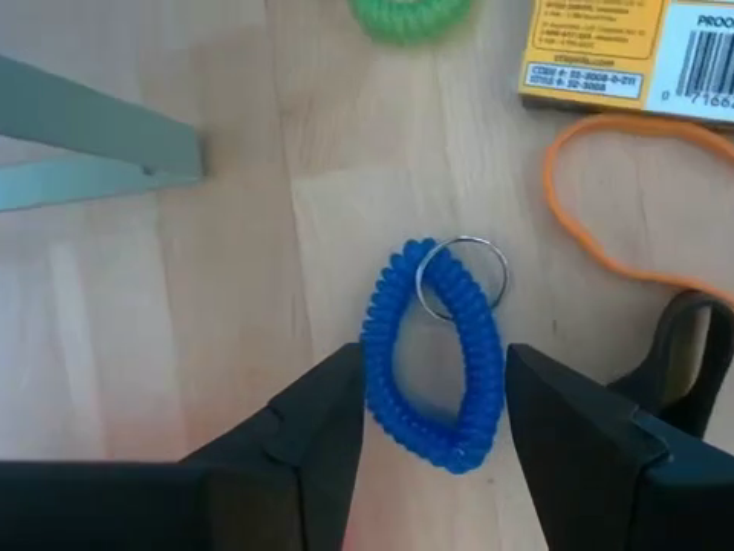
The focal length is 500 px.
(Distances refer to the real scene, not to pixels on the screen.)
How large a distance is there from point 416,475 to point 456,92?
0.348 ft

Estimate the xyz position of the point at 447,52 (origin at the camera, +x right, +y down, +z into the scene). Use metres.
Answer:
(0.022, -0.060, 0.133)

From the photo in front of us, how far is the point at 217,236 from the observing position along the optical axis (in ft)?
0.509

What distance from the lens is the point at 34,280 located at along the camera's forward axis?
0.581 feet

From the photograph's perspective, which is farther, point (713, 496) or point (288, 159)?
point (288, 159)

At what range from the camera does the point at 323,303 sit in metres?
0.146

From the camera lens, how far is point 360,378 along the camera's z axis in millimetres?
93

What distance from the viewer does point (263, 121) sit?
0.491 feet

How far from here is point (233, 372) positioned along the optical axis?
0.508 feet

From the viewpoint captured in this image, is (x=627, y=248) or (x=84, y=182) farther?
(x=84, y=182)

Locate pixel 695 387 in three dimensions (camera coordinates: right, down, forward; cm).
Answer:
(7.8, 2.7, 11.3)

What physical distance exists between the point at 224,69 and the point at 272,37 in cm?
1.8

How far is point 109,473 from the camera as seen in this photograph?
0.036m

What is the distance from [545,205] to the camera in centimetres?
12.7

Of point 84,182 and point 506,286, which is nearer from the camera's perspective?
point 506,286

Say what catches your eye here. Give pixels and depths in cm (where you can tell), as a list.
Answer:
- orange rubber band (698, 211)
- crayon box (690, 69): 10.7 cm

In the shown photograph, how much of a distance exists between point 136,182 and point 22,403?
9.2cm

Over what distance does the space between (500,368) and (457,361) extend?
1.3 cm
